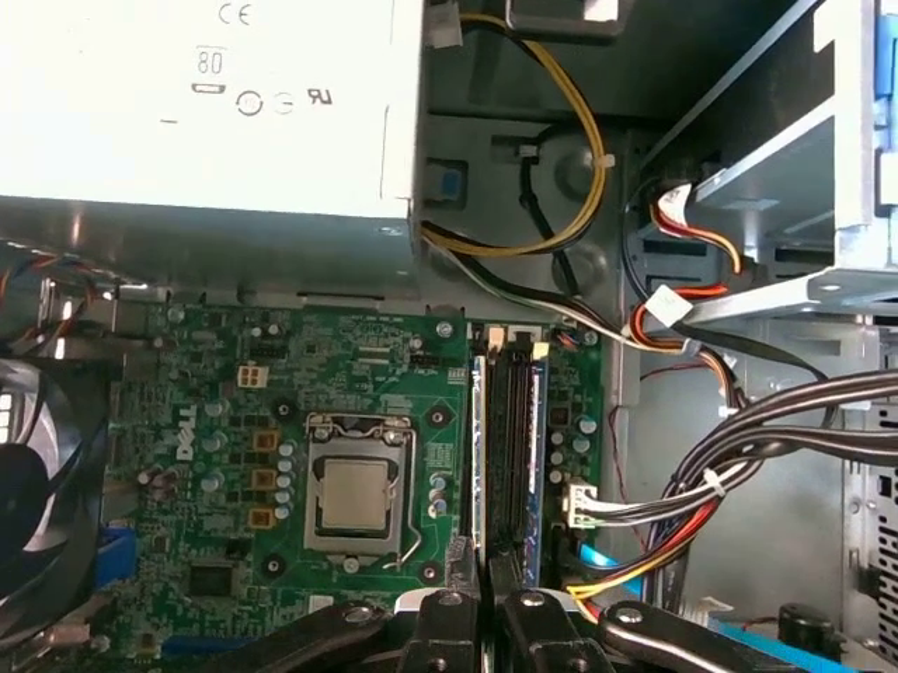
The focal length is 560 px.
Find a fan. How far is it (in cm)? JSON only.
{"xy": [54, 447], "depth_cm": 20.0}
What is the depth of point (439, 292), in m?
0.288
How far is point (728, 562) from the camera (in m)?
0.298
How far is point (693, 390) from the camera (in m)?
0.293
